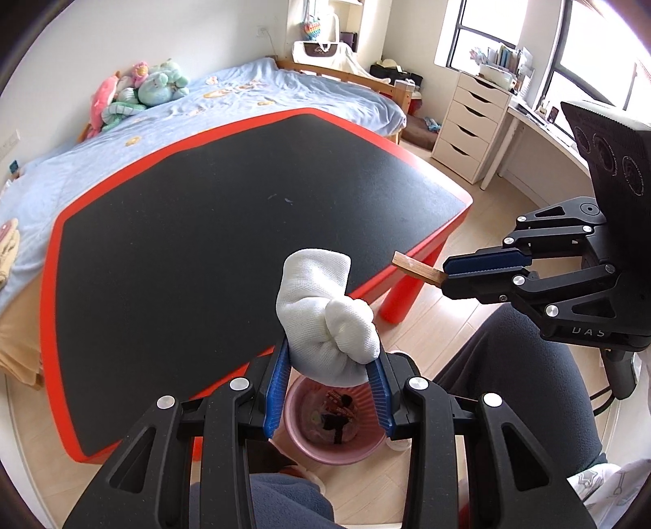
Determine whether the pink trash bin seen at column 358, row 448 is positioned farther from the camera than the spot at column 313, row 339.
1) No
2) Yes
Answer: 2
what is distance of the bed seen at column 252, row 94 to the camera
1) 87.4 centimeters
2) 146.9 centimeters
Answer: 1
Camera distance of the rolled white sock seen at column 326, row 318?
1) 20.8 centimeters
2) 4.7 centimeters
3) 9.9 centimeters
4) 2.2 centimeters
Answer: 3
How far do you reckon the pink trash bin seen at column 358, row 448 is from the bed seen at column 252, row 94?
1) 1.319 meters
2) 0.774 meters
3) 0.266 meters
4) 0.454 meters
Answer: 1
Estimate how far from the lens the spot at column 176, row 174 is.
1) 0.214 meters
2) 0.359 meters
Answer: 2
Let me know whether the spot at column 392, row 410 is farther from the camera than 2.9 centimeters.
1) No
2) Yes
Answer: 2
